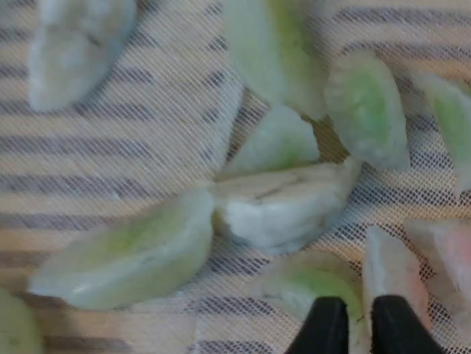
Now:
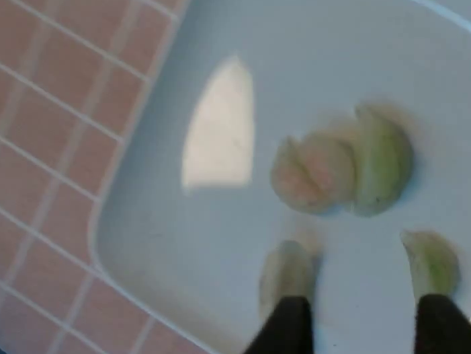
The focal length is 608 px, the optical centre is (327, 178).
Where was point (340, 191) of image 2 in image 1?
out of view
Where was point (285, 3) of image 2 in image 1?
out of view
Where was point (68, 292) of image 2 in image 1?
out of view
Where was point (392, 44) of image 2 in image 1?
out of view
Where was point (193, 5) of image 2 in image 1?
out of view
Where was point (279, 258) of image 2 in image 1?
out of view
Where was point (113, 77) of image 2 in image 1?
out of view
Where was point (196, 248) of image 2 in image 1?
out of view
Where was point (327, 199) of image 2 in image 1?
out of view
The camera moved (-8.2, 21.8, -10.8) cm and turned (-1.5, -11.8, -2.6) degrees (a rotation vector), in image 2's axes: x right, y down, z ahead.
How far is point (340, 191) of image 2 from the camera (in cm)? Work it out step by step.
In image 1: out of view, so can't triangulate
Depth by eye ≈ 34.9 cm
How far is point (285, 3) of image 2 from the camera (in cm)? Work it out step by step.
In image 1: out of view, so can't triangulate
Depth by eye ≈ 34.8 cm
